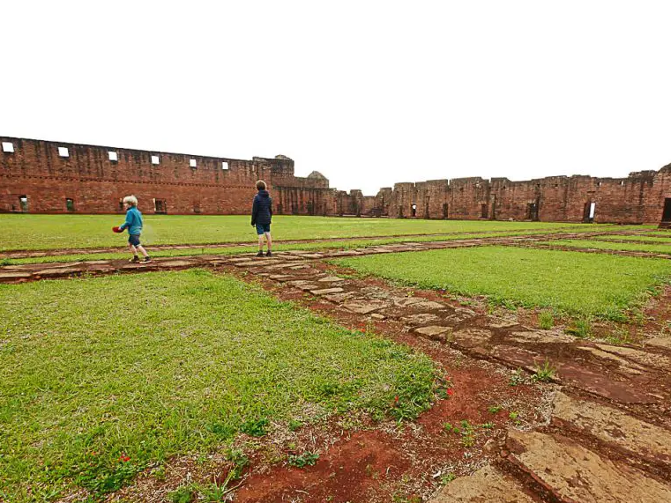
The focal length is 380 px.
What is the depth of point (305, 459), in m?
1.472
